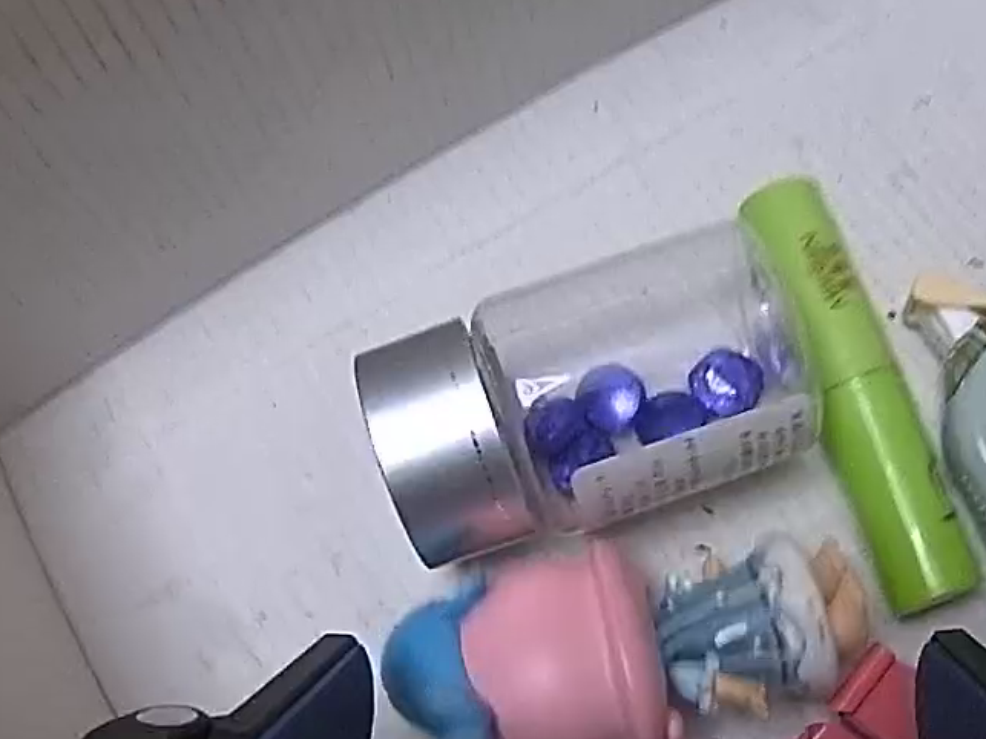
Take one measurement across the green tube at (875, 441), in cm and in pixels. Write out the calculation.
True size ≈ 8.1 cm
Edge pixels: (771, 182), (940, 601)
Size in the image = √((940 − 771)² + (601 − 182)²) = 452 px
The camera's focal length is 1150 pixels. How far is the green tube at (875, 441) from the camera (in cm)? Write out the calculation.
Depth = focal length × true size ÷ size in the image = 1150 × 8.1 ÷ 452 = 20.6 cm
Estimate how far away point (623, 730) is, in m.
0.167
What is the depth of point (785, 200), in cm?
20.7
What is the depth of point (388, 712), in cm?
19.2
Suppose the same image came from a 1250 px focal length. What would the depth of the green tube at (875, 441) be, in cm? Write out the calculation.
Depth = focal length × true size ÷ size in the image = 1250 × 8.1 ÷ 452 = 22.4 cm
